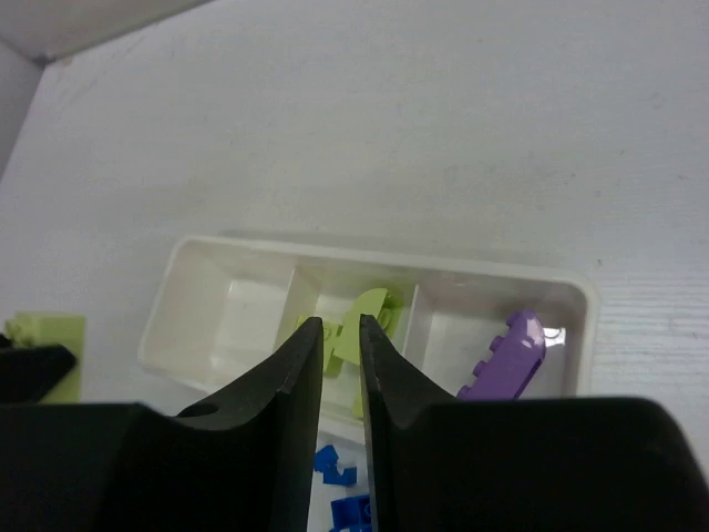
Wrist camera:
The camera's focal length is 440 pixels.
Query: Should a stitched panorama frame go on the left or right edge to reveal more space on the side of the gripper opposite the purple block near (505, 374)?
A) left B) right
Result: A
Query: Which way, right or left, should the robot turn its wrist to bring the white tray near (233, 298) to the middle of the picture?
A) right B) left
Result: B
Query: Tapping the lime-green lego near (30, 329) on its left side as the camera sees it: will that move the lime-green lego near (30, 329) away from the purple block near (505, 374)?
A) no B) yes
Result: A
